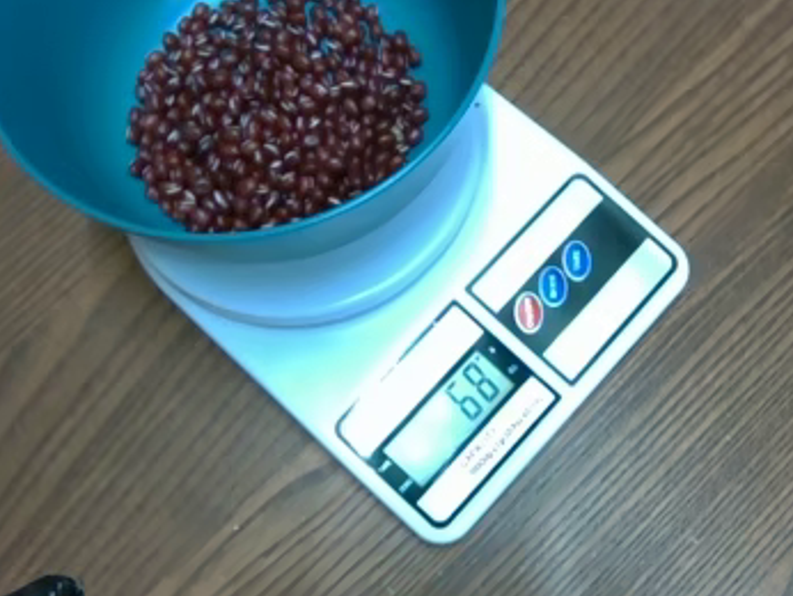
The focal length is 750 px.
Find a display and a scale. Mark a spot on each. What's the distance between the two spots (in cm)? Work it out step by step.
Display: at (475, 390), depth ≈ 28.0 cm
Scale: at (434, 340), depth ≈ 28.2 cm
Gap across the image ≈ 2.4 cm
Depth gap = 28.2 - 28.0 = 0.2 cm
Distance = sqrt(gap across the image^2 + depth gap^2) = sqrt(2.4^2 + 0.2^2) = 2.4 cm
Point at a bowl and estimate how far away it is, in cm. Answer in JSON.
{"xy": [76, 3], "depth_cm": 26.5}
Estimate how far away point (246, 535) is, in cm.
28.7
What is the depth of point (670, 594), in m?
0.278
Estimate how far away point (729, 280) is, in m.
0.308
